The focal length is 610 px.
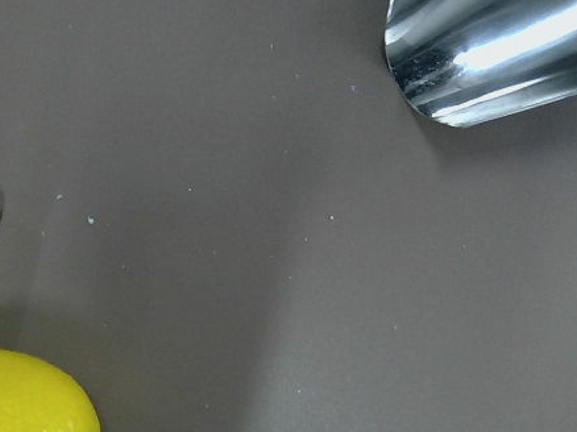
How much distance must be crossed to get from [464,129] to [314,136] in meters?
0.07

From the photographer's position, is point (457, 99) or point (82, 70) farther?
point (82, 70)

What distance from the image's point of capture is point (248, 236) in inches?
11.76

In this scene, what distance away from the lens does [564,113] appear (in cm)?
28.1

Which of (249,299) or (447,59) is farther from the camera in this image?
(249,299)

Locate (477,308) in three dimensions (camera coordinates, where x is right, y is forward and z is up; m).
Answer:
(0.091, 0.288, -0.045)

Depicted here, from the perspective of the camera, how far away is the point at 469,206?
0.29 meters

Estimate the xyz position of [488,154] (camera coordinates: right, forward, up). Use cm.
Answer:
(9.5, 28.6, 2.9)

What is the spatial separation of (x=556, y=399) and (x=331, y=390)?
0.11 m

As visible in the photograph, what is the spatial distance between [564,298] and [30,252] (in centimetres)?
26.2

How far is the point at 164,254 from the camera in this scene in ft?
0.99

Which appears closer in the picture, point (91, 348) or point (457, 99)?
point (457, 99)

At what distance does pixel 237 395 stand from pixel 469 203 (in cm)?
14.7

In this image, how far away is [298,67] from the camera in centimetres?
29.4

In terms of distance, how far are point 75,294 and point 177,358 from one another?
6.0 cm

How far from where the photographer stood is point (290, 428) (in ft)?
0.98

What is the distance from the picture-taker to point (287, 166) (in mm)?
296

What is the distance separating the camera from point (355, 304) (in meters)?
0.29

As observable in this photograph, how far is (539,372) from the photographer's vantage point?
0.29 meters

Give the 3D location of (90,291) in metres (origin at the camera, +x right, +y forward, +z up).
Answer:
(-0.098, 0.308, -0.038)

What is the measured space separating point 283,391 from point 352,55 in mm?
166
